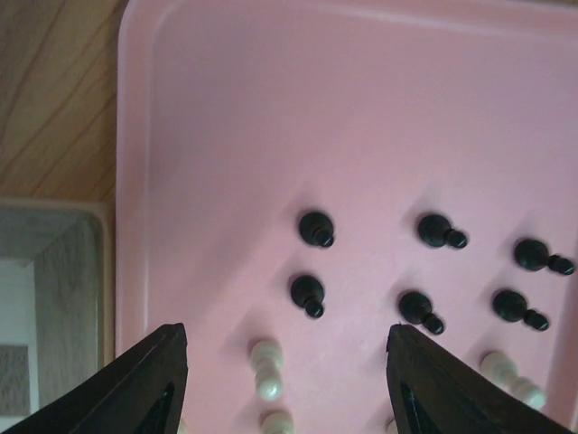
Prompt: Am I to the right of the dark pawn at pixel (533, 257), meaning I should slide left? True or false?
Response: False.

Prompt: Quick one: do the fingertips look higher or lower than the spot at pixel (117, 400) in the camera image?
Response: Higher.

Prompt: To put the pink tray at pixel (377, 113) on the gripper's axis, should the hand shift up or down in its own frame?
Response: Up.

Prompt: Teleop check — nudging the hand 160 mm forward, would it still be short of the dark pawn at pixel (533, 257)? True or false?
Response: False.

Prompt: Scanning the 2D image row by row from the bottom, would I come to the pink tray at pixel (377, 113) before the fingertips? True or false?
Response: False.

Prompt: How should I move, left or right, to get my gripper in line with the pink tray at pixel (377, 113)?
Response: Right.

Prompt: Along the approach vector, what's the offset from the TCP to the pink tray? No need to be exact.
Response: 85 mm.

